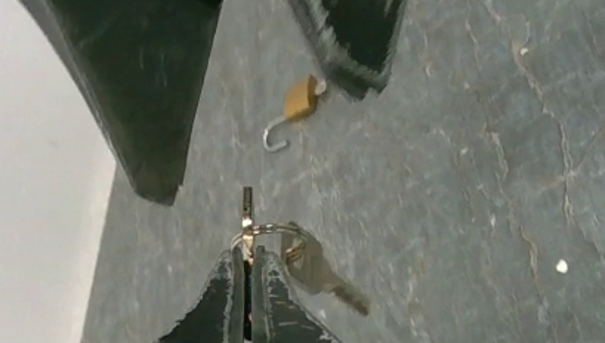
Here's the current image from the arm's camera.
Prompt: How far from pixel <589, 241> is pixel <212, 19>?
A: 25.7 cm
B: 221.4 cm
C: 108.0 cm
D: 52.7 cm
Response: A: 25.7 cm

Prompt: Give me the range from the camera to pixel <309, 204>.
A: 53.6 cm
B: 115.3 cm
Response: A: 53.6 cm

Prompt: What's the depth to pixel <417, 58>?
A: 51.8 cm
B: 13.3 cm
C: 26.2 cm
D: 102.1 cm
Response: A: 51.8 cm

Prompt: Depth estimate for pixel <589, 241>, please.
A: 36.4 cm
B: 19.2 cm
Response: A: 36.4 cm

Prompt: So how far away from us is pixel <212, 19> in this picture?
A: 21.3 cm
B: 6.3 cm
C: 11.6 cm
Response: A: 21.3 cm

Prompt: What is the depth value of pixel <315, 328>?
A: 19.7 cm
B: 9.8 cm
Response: B: 9.8 cm

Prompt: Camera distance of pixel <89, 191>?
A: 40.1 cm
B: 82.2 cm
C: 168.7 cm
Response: B: 82.2 cm

